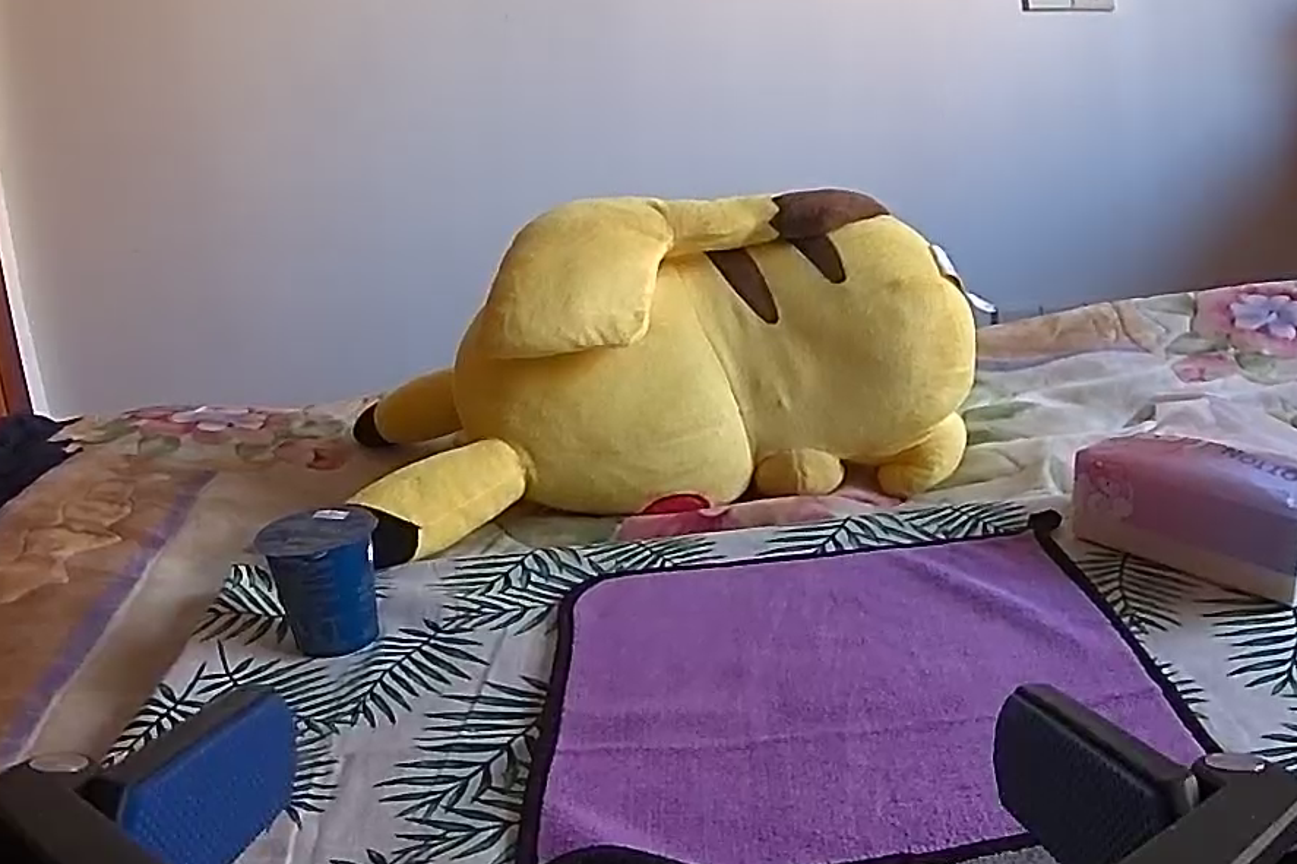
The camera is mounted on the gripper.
1. If the aim is to nudge the yellow plush toy so it ends up further from the blue cup, should the gripper contact the yellow plush toy on its left or right side from the camera's perspective?
left
2. If a pointer landed on the blue cup when it was meant for the yellow plush toy, which direction would correct it, left or right?
right
3. Picture a shutter sliding up over the image from the bottom. Which gets covered first: the blue cup or the yellow plush toy?
the blue cup
